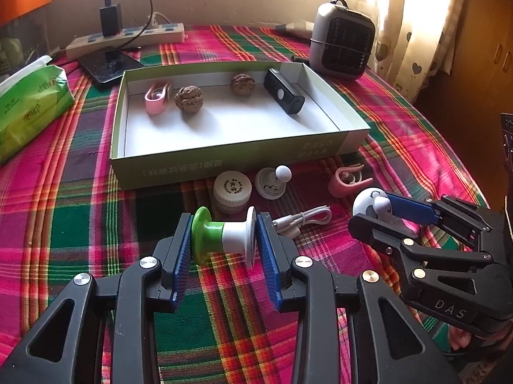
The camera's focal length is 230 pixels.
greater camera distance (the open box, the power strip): the power strip
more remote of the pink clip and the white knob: the pink clip
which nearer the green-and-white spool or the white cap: the green-and-white spool
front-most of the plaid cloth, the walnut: the plaid cloth
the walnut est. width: 2.9 centimetres
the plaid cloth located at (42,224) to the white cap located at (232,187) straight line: 16.0 centimetres
